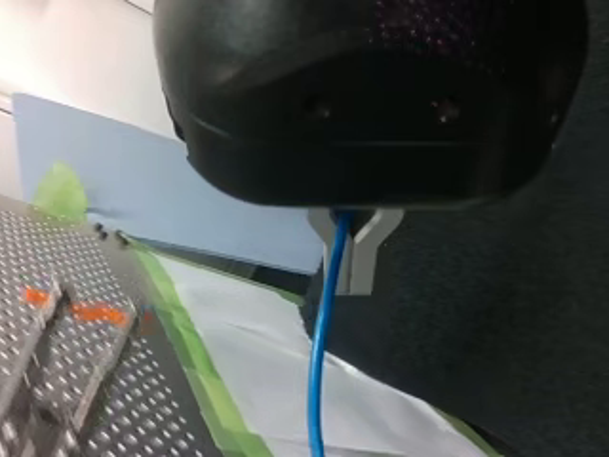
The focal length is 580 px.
distance camera to point (608, 128): 71.8 cm
distance the white sheet at (250, 351) to point (0, 160): 76.6 cm
lens-to-white sheet at (250, 351) distance: 67.5 cm
point (122, 231) depth: 85.9 cm
front-most of point (99, 128), point (214, 252): point (214, 252)
